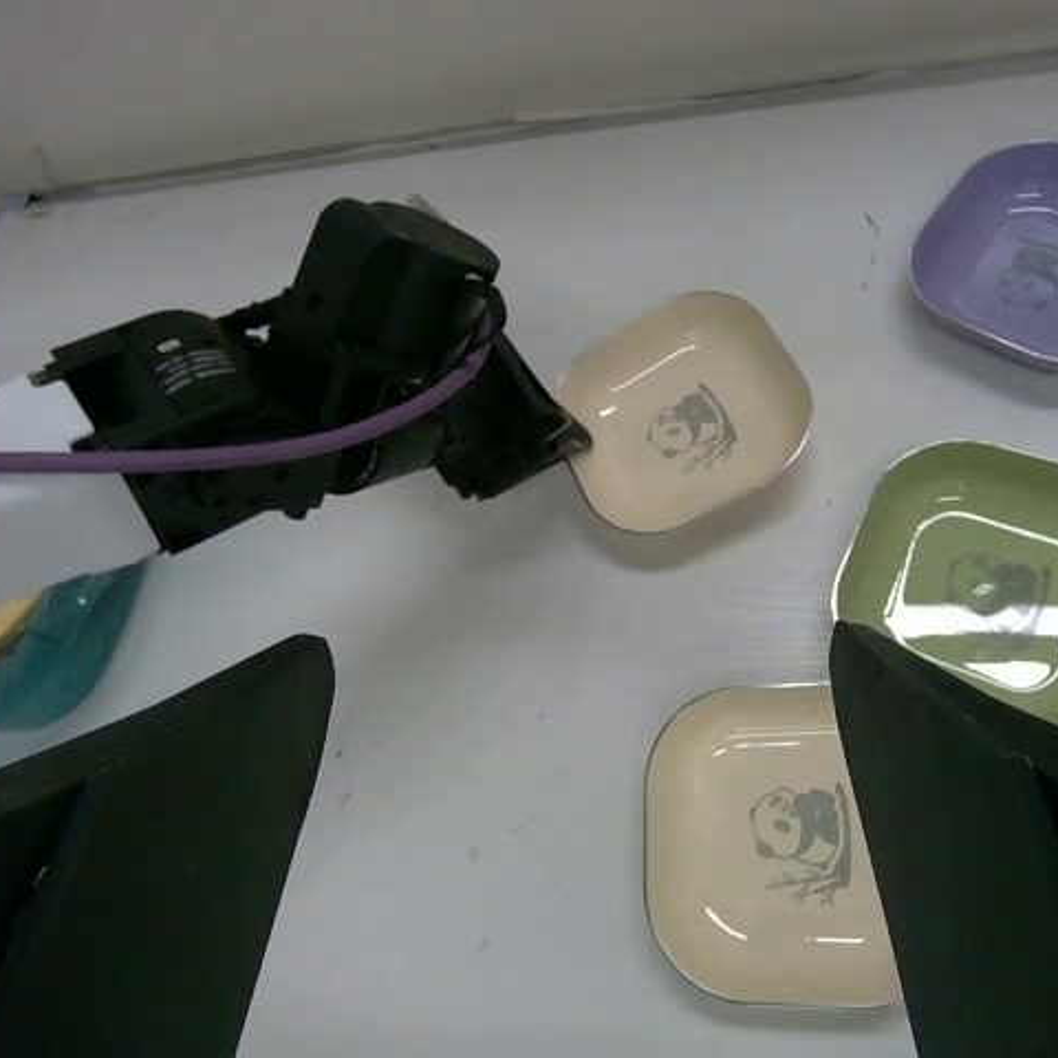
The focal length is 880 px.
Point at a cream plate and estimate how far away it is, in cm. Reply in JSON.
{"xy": [761, 882], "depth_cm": 42.9}
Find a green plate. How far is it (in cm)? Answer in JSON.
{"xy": [1015, 567], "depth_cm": 45.7}
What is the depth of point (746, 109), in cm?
64.3
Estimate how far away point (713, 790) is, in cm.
45.3
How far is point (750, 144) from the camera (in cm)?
62.8
